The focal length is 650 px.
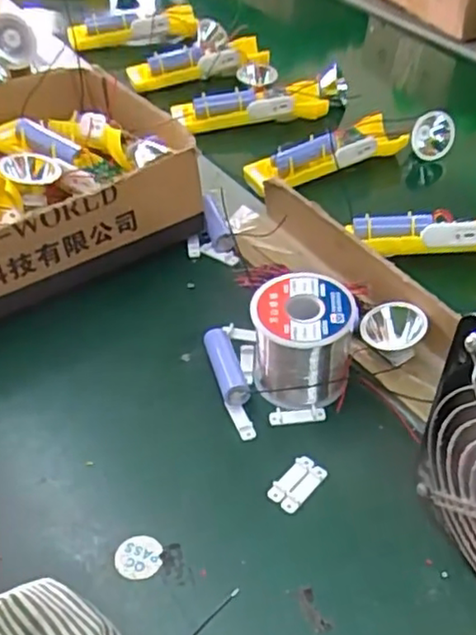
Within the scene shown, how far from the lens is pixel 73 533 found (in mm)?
382

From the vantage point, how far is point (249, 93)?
72.7 cm

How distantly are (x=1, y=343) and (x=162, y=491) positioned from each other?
0.608 ft

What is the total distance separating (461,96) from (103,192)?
614mm

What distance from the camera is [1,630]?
22.4 centimetres

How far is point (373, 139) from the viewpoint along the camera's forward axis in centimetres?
64.8

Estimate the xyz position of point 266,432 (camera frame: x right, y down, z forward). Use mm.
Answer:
(18, 76, 426)

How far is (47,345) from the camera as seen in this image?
1.631 feet

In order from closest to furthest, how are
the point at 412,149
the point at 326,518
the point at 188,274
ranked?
1. the point at 326,518
2. the point at 188,274
3. the point at 412,149

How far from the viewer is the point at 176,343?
0.48m

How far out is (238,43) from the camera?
2.691ft

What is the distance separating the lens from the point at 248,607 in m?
0.34

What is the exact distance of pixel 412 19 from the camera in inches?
37.32

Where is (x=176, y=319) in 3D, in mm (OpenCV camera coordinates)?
(-46, 3, 503)

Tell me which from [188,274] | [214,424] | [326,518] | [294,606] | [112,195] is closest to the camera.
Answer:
[294,606]

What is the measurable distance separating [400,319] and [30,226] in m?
0.27

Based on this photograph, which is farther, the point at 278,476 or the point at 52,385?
the point at 52,385

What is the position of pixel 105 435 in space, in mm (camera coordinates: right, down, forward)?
(-89, 79, 437)

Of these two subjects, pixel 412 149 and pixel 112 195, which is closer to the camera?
pixel 112 195

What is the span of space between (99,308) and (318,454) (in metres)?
0.21

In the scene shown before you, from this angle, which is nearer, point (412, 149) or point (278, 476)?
point (278, 476)

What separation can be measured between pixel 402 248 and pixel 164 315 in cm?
20.2

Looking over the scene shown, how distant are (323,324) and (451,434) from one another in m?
0.12
